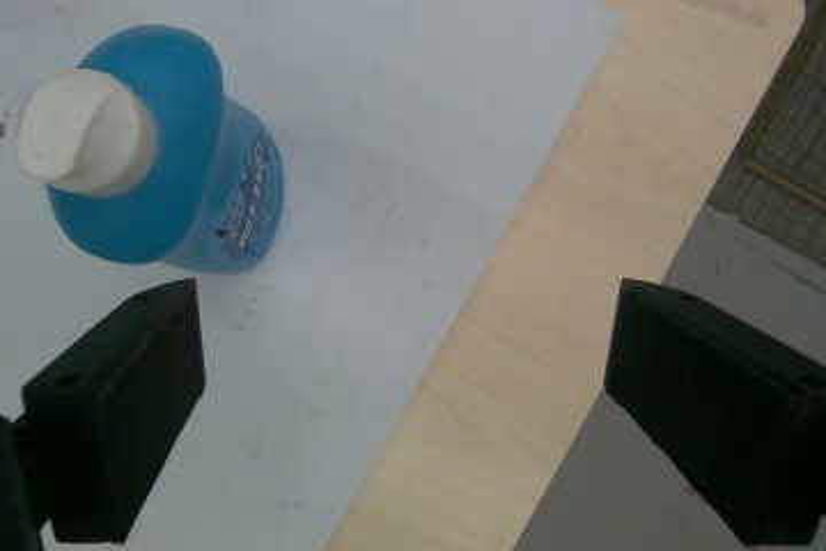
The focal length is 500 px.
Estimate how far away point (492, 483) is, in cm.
32.7
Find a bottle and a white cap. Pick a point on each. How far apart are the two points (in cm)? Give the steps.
Bottle: at (152, 154), depth ≈ 14.3 cm
White cap: at (88, 138), depth ≈ 12.4 cm
Difference in the image plane ≈ 0.9 cm
Depth difference = 14.3 - 12.4 = 1.9 cm
Total distance = √(difference in the image plane² + depth difference²) = √(0.9² + 1.9²) = 2.1 cm
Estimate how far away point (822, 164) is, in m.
1.023
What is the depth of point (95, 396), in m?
0.063
